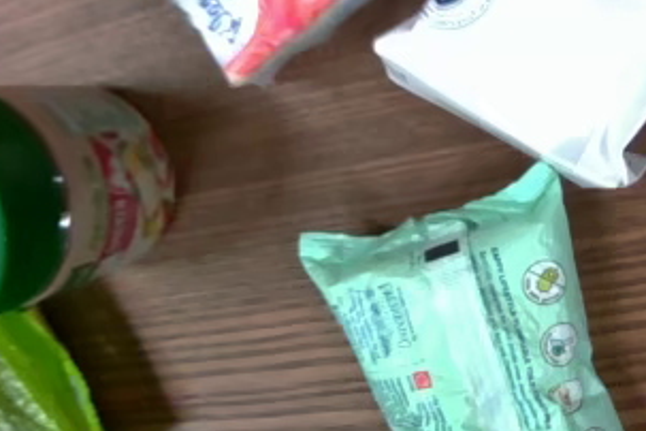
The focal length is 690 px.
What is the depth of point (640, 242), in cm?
20.7
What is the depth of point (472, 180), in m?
0.218
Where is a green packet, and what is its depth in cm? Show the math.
Location: (450, 293)
Edge pixels: (386, 417), (591, 353)
Apparent size = √((591 - 386)² + (417 - 353)²) = 215 px
True size ≈ 6.5 cm
Distance from the camera = focal length × true size / apparent size = 690 × 6.5 / 215 = 20.9 cm
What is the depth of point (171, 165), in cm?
24.9
